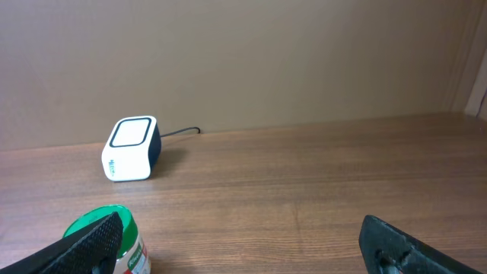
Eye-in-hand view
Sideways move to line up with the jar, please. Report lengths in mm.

Should be 110 mm left.

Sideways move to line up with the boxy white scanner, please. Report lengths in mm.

Should be 205 mm left.

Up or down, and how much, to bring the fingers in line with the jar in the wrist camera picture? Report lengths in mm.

Nudge it 140 mm down.

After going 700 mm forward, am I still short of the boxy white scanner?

no

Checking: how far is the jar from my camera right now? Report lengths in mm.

The jar sits about 248 mm away.

